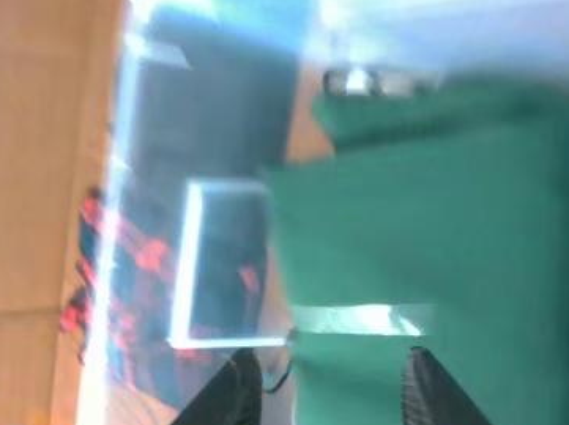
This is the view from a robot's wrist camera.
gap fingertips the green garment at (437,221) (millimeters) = 123
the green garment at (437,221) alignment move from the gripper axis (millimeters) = right 42 / down 22
